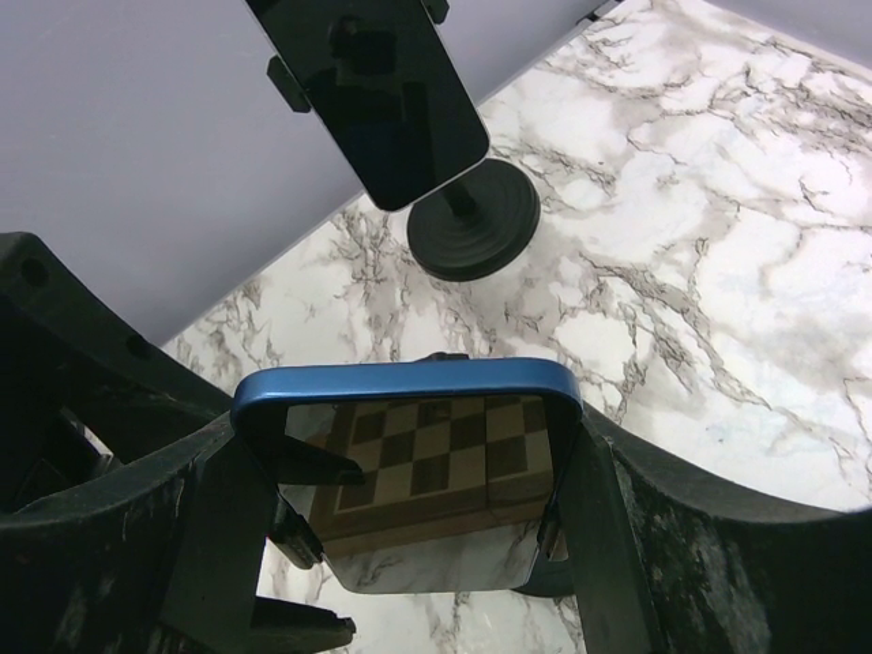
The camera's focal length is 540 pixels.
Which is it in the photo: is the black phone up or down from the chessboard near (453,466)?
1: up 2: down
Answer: 1: up
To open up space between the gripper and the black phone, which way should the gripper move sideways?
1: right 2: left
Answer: 1: right
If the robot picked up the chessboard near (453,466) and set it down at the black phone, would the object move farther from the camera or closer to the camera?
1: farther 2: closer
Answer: 1: farther
